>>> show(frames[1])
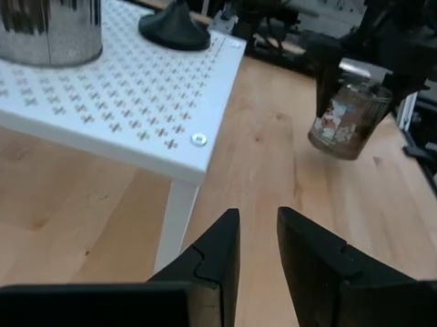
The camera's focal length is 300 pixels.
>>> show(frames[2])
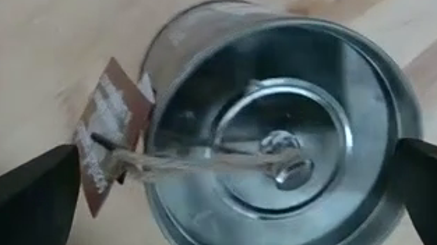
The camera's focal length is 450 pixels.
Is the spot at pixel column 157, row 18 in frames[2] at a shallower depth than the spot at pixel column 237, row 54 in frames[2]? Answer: no
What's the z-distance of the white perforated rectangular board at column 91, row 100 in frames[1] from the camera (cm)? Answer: 17.8
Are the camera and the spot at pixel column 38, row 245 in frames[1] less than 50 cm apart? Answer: yes
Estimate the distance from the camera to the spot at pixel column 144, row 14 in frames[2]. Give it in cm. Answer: 18.5
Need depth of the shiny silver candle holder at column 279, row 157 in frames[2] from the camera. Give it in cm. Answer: 11.9
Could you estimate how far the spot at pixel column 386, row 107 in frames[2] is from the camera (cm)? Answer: 12.2
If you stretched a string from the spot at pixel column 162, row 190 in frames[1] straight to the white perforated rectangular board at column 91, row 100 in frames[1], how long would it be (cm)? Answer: 15.5
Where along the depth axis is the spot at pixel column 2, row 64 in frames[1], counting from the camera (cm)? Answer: 18.2
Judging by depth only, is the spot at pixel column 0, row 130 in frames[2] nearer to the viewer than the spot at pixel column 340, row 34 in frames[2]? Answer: no
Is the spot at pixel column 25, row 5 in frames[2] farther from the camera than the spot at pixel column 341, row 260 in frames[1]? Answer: yes
